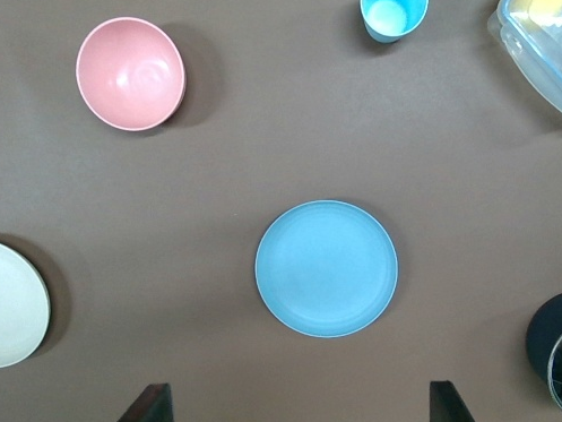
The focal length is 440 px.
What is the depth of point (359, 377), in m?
0.668
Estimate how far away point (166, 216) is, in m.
0.630
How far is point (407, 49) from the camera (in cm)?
57.7
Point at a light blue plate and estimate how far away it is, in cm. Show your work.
Position in the image: (325, 268)
Endpoints: (254, 269), (397, 269)
Size in pixels = 397 - 254 = 143 px
Real size ≈ 20.3 cm
Depth = focal length * real size / size in pixels = 440 * 20.3 / 143 = 62.5 cm
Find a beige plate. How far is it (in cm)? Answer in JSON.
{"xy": [1, 302], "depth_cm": 63.8}
